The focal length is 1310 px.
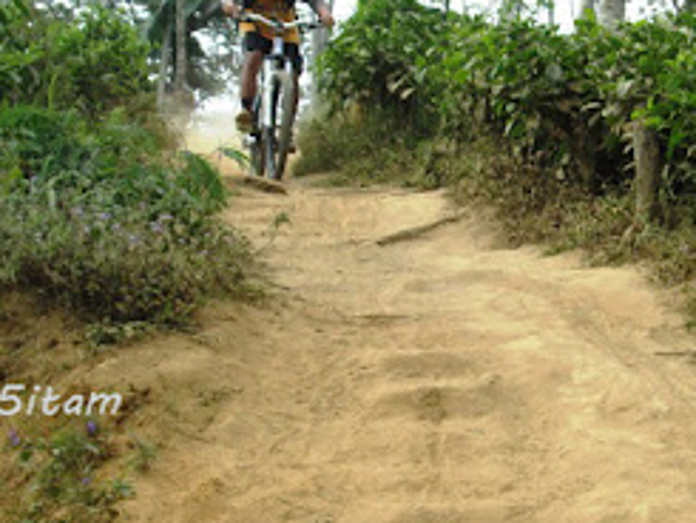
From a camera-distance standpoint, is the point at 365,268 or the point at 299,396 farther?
the point at 365,268

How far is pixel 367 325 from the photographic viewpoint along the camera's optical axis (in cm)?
610

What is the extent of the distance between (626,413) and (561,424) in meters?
0.25

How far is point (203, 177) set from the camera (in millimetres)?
7315

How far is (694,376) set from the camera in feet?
16.5

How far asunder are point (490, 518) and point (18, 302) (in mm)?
2198

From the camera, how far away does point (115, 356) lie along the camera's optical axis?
17.4 feet

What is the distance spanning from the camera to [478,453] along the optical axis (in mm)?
4781

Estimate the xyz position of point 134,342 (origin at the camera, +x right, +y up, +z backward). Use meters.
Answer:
(-0.83, -0.32, -5.44)

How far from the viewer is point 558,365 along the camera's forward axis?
529cm

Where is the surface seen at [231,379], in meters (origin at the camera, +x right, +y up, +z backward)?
(-0.45, -0.47, -5.40)

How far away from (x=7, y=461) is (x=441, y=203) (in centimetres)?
433

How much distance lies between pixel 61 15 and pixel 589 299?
21.6 ft

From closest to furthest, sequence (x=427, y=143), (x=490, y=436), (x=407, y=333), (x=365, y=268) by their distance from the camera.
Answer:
(x=490, y=436) → (x=407, y=333) → (x=365, y=268) → (x=427, y=143)

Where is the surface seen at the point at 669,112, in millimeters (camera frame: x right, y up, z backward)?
(1457, 681, -5850)

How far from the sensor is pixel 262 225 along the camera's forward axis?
8351 millimetres

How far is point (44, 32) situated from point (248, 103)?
4.91ft

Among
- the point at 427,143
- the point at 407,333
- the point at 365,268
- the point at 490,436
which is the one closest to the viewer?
the point at 490,436

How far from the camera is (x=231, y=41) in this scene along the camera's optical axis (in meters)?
40.9

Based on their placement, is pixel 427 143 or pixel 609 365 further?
pixel 427 143

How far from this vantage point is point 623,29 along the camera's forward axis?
6997 mm

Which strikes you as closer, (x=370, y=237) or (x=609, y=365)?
(x=609, y=365)

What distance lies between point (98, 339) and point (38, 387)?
314mm
